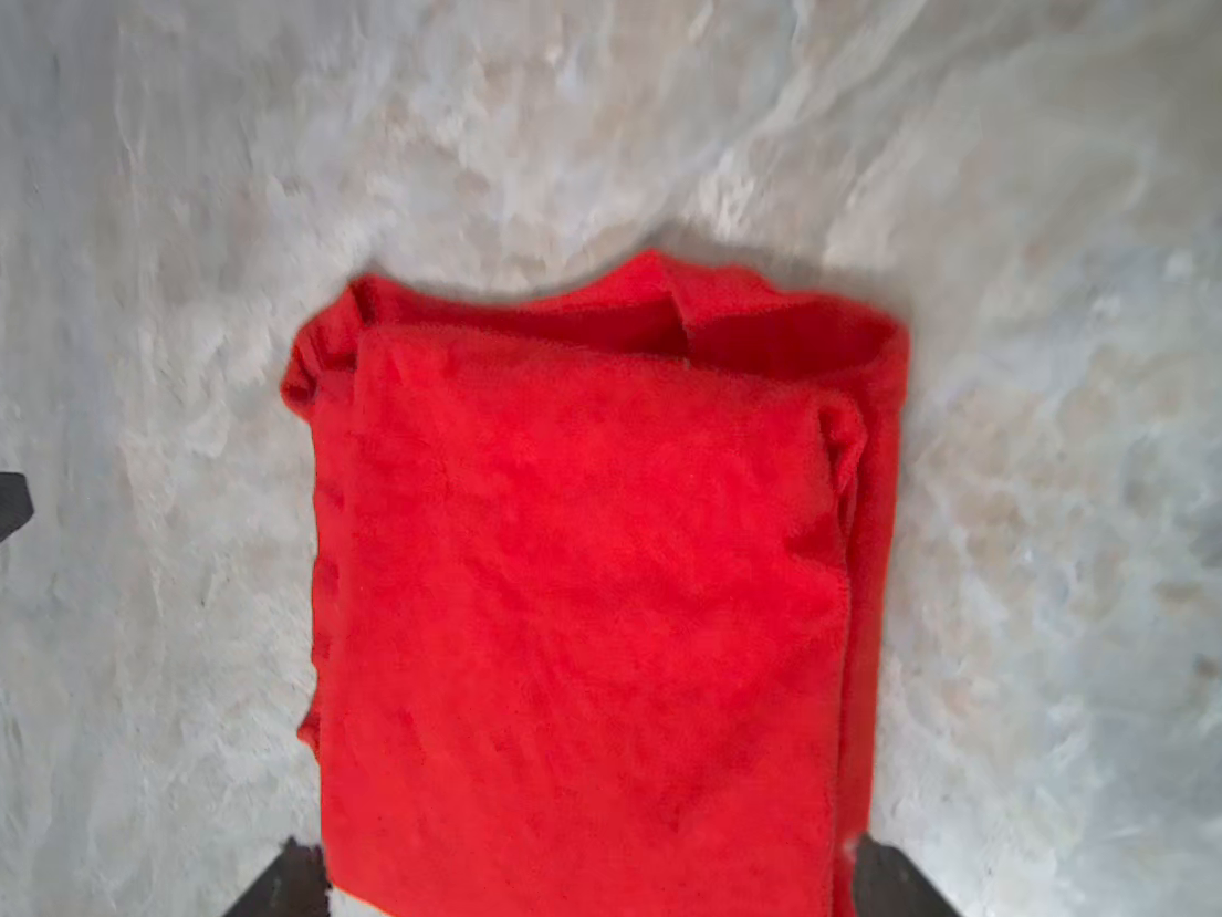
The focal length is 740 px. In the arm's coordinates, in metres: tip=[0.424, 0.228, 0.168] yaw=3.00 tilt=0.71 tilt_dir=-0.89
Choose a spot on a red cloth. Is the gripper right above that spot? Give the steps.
Red cloth: pixel (606, 466)
Going straight down, the gripper lands at: (830, 649)
Offset right in the image ≈ -0.065 m
Offset up in the image ≈ 0.045 m
Image right, in the arm's axes = (cos(yaw), sin(yaw)) = (cos(3.00), sin(3.00)) = (-0.990, 0.141)
Image up, in the arm's axes = (-sin(yaw), cos(yaw)) = (-0.141, -0.990)
Move = offset right × image right + offset up × image up = -0.065 × (-0.990, 0.141) + 0.045 × (-0.141, -0.990) = (0.058, -0.054) m
Goal = tip + move = (0.424, 0.228) + (0.058, -0.054) = (0.482, 0.174) m
Length of the move = √(0.058² + (-0.054)²) = 0.079 m
Lined up (within 0.02 m)? 0.079 ≥ 0.02, so no
